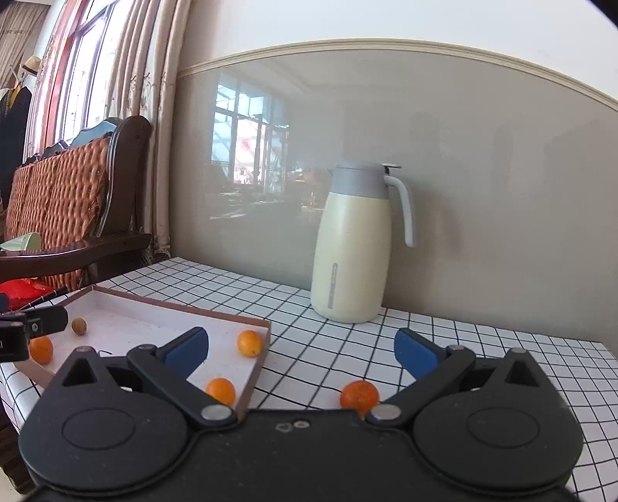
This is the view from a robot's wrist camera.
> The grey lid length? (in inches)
3.3
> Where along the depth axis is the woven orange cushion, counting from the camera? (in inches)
28.6
